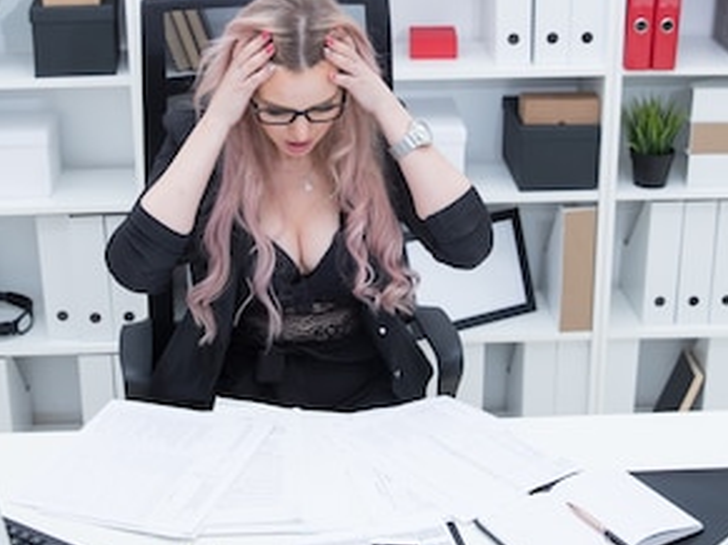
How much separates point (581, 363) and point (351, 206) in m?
1.41

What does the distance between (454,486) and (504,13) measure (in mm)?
1637

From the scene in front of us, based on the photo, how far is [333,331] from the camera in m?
2.63

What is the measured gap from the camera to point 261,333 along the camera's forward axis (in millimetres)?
2618

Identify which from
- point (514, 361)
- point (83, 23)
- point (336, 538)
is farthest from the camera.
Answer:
point (514, 361)

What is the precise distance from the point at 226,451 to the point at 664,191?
180cm

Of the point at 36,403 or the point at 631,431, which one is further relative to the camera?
the point at 36,403

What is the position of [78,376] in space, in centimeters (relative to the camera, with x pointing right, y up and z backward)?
(-77, -28, -384)

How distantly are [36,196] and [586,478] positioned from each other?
187 cm

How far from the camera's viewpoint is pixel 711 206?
11.8ft

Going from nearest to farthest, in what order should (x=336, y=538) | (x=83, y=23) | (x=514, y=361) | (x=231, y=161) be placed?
(x=336, y=538) → (x=231, y=161) → (x=83, y=23) → (x=514, y=361)

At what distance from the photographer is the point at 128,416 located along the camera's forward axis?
2246mm

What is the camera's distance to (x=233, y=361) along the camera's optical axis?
2.64 metres

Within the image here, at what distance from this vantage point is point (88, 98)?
12.1ft

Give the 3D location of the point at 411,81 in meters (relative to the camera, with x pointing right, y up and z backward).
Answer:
(0.12, 0.49, -3.59)

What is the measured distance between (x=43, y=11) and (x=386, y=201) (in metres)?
1.18

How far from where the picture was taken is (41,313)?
12.6 ft

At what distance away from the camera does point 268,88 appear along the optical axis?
7.94 ft

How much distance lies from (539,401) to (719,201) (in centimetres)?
71

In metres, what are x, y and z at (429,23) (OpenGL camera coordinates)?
(0.17, 0.65, -3.68)

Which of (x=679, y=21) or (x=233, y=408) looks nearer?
(x=233, y=408)

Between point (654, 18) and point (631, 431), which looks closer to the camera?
point (631, 431)

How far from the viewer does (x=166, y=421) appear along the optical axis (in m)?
2.22
